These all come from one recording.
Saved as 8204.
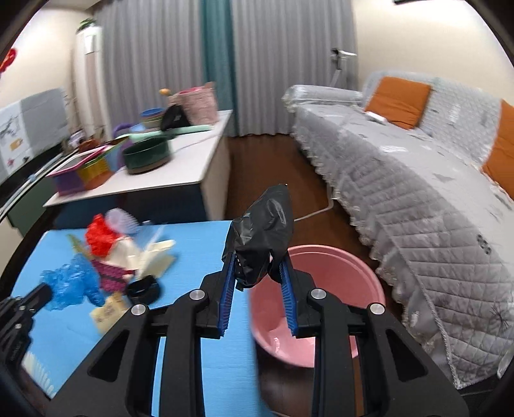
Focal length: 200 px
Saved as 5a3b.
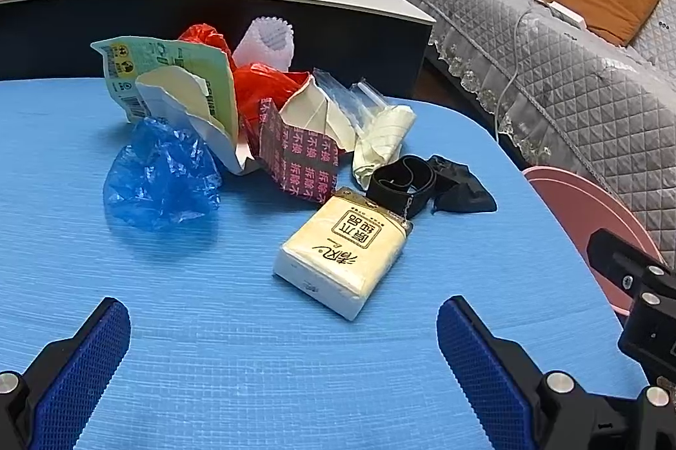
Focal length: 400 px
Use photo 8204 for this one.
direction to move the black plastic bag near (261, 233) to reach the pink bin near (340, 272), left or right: right
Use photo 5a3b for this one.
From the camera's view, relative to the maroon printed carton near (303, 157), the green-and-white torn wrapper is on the left.
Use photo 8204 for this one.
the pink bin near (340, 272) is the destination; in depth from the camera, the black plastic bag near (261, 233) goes farther
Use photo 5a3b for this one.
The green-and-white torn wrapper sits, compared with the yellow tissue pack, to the left in the photo.
